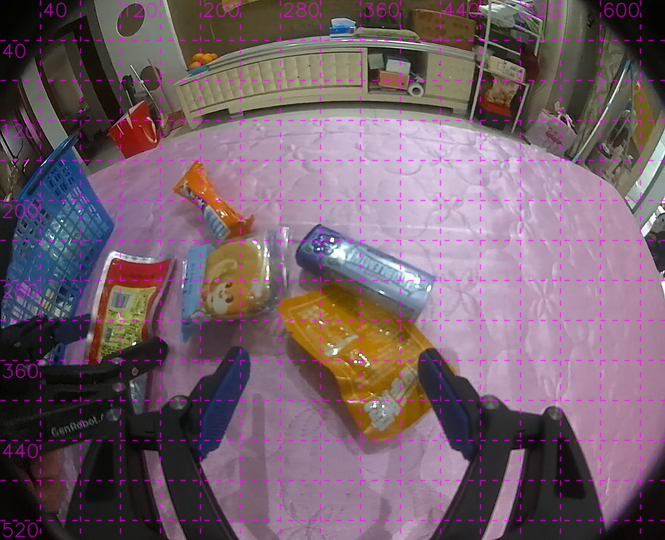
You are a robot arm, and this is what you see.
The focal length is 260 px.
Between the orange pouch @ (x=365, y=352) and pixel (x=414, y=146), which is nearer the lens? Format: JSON {"estimate": "orange pouch @ (x=365, y=352)"}
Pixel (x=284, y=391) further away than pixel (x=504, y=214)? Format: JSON {"estimate": false}
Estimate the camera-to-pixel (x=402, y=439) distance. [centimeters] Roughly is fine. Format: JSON {"estimate_cm": 11}
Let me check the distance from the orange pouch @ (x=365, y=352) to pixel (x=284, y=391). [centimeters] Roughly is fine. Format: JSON {"estimate_cm": 5}
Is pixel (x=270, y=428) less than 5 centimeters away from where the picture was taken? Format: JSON {"estimate": false}
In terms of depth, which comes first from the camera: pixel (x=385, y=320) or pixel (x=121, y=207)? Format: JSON {"estimate": "pixel (x=385, y=320)"}
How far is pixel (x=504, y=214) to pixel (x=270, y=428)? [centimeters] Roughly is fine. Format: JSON {"estimate_cm": 23}
